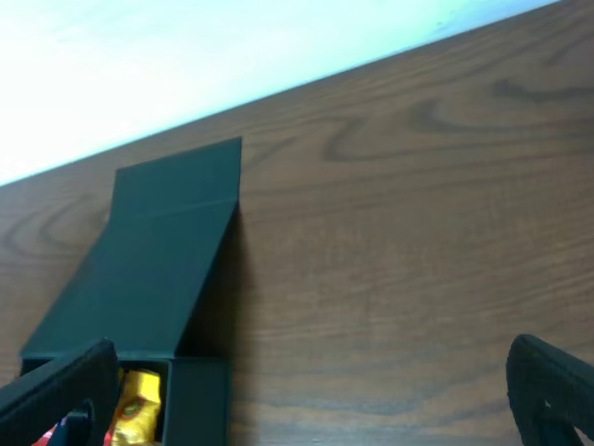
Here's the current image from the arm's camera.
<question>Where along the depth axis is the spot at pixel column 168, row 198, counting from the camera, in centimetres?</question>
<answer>That's 49.3 cm.</answer>
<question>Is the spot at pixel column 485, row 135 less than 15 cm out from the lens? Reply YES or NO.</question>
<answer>NO.</answer>
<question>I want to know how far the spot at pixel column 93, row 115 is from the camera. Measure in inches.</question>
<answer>Estimated at 21.3 in.</answer>
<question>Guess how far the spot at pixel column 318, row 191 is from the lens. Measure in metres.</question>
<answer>It's roughly 0.405 m from the lens.</answer>
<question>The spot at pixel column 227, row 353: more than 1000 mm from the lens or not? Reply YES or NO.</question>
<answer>NO.</answer>
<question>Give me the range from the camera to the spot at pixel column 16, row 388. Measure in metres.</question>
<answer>0.070 m from the camera.</answer>
